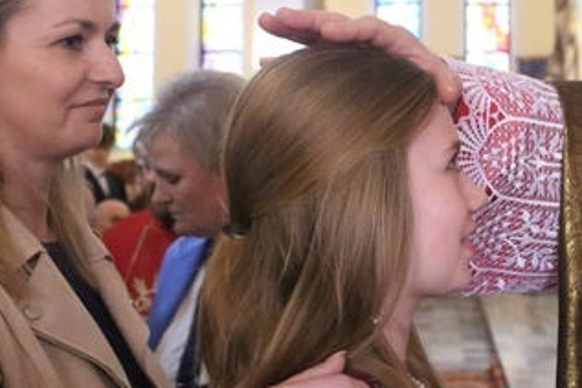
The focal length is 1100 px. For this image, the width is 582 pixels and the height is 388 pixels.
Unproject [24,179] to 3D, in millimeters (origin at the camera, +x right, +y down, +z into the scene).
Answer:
(-410, -24, 1788)

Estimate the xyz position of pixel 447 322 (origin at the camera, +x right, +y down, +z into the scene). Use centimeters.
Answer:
(129, 106, 903)

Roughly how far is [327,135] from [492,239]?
1.25 feet

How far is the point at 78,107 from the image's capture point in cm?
177

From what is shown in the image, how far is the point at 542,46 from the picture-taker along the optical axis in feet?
51.1

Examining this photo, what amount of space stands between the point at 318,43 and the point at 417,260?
0.32 meters

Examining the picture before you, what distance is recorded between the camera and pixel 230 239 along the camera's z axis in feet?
4.56

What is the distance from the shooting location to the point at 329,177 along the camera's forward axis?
48.8 inches

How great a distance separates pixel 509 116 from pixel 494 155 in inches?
2.4

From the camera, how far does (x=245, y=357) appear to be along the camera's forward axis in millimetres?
1311

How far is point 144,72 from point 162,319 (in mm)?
13901

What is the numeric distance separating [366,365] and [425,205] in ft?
0.65

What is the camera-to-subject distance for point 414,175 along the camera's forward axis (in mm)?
1273

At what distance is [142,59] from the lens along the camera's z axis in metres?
16.8

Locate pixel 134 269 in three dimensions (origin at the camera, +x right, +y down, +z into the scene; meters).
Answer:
(-0.52, 0.25, 3.82)

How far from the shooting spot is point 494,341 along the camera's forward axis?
765cm

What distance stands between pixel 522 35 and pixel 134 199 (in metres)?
8.94

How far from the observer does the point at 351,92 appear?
1.26 meters
